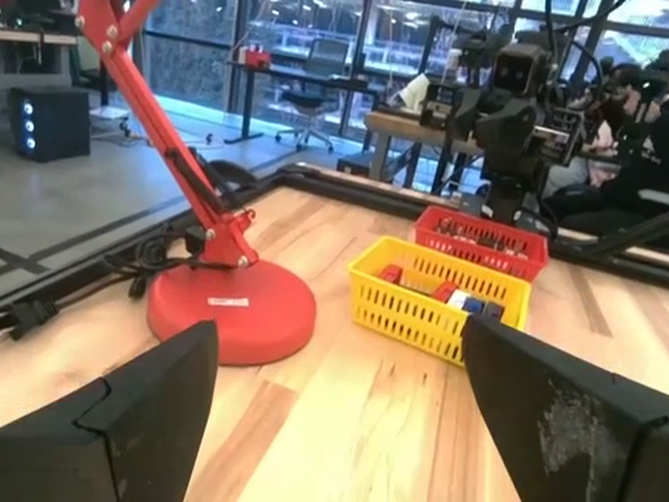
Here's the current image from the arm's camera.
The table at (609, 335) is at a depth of 50.9 centimeters.
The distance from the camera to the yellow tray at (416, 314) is 38.9 centimeters.
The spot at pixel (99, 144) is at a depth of 396.7 centimeters.
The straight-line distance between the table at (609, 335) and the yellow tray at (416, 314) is 26.4 centimeters.
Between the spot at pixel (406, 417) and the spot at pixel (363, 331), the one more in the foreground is the spot at pixel (406, 417).
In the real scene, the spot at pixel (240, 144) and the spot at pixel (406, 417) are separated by 437.5 centimeters, point to point.
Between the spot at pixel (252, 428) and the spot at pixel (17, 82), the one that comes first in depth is the spot at pixel (252, 428).
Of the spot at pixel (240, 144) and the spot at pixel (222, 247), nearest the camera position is the spot at pixel (222, 247).
